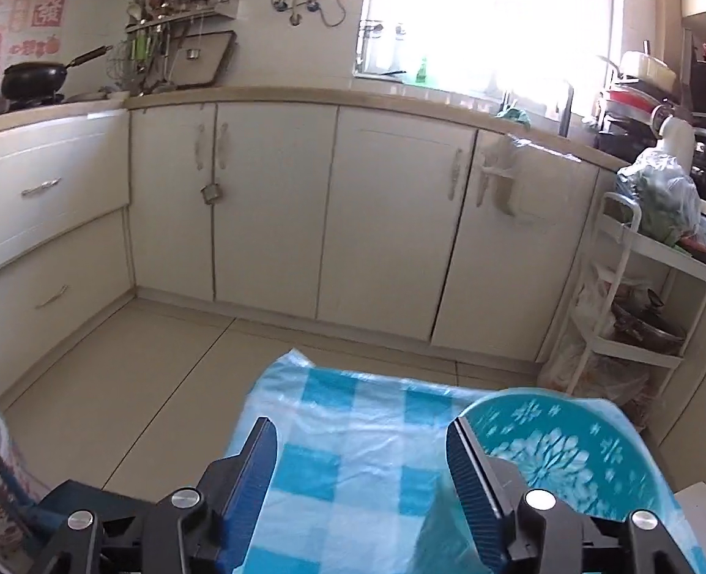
Prompt: is the spot at (370, 254) nearer to camera compared to the spot at (583, 139)
(yes/no)
Response: Yes.

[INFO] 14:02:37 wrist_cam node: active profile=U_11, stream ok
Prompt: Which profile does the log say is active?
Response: U_11

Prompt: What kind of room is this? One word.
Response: Kitchen

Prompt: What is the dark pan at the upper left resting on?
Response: It's resting on the stove.

Prompt: What distance separates the white shelf cart @ (636, 311) from the camera? Roughly is fine.
Response: About 3 feet.

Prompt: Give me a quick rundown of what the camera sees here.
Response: It's a kitchen with white cabinets along the walls, a bright window over the counter and a tiled floor. In front there's a surface with a blue and white checked cover and a teal container with a white floral pattern. Black gripper fingers show at the bottom, and a white shelf rack with bags and cookware is on the right.

